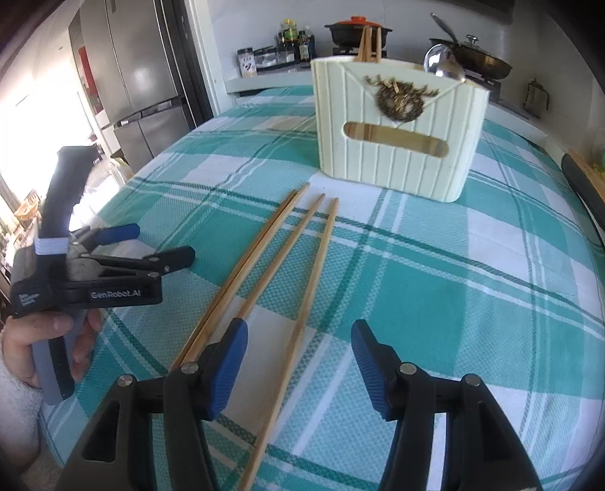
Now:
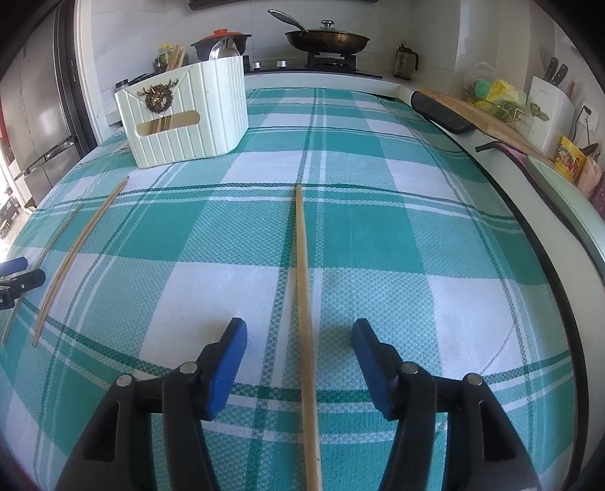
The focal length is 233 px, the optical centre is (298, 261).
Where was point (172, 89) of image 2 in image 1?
[425, 99]
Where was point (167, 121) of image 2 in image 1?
[401, 136]
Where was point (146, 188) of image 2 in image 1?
[363, 223]
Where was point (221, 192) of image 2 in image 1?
[477, 276]
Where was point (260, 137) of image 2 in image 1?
[475, 187]
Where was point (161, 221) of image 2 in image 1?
[417, 302]
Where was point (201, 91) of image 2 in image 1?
[462, 123]
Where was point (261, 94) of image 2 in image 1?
hidden
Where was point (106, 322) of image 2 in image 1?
[357, 450]
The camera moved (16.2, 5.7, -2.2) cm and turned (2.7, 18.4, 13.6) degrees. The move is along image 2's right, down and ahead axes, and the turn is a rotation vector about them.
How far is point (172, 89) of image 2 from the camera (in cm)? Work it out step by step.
Match in image 1: (425, 99)
Lens distortion: too large to triangulate
Depth ≈ 17.7 cm
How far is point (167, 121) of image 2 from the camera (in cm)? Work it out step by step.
Match in image 1: (401, 136)
Lens distortion: too large to triangulate
Depth ≈ 20.8 cm
